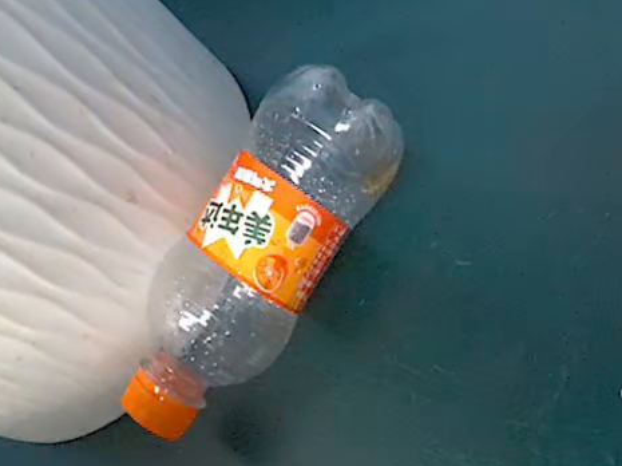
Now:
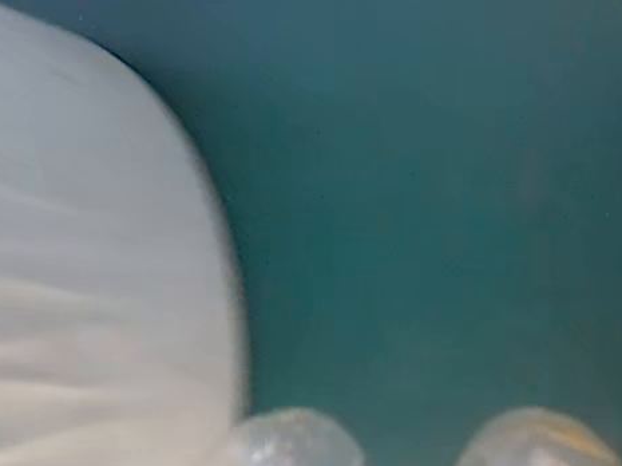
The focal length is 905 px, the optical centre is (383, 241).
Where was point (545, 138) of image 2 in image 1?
[434, 62]
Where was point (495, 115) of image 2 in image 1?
[412, 53]
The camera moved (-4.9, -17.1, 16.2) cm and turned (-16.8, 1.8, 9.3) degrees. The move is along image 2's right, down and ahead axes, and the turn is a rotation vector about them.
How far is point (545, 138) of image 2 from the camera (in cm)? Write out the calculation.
Match in image 1: (434, 62)
Lens distortion: small, but non-square pixels can throw off triangulation
Depth ≈ 21.3 cm
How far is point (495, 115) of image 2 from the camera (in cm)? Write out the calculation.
Match in image 1: (412, 53)
Lens distortion: small, but non-square pixels can throw off triangulation
Depth ≈ 21.9 cm
